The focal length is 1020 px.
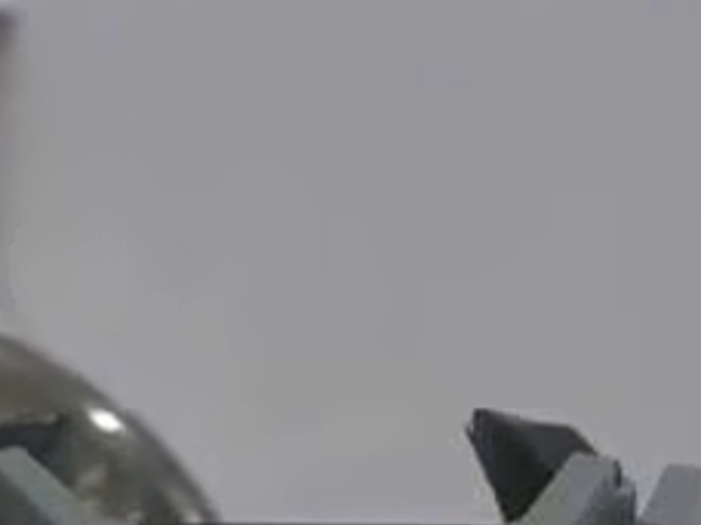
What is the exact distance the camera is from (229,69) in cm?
71.4

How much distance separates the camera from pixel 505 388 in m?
0.545

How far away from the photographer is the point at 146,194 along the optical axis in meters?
0.783

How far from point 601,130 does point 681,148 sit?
4.2 cm

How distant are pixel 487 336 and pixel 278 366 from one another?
0.172 m

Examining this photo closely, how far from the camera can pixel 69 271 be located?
855 millimetres

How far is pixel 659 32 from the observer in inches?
19.17

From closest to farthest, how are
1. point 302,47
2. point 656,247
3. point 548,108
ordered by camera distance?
point 656,247, point 548,108, point 302,47

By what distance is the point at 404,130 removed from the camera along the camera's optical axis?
59.8 cm

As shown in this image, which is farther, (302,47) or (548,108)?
(302,47)

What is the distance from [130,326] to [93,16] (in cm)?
26.7

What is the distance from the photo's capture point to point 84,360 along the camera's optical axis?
83.7 centimetres

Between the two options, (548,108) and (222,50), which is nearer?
(548,108)

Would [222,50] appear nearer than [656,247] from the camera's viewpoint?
No

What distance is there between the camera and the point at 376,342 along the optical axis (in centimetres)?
61.1

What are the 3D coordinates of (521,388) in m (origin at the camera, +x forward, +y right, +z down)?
(0.539, 0.085, 0.063)

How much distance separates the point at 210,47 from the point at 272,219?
0.147m

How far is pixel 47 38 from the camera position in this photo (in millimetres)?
890

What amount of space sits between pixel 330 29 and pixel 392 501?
290mm

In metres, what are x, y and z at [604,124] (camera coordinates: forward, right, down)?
(0.507, 0.121, -0.068)

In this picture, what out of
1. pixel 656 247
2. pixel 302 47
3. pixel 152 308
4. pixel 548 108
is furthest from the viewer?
pixel 152 308

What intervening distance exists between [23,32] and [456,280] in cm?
55.4

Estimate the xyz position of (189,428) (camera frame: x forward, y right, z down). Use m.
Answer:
(0.741, -0.119, 0.120)
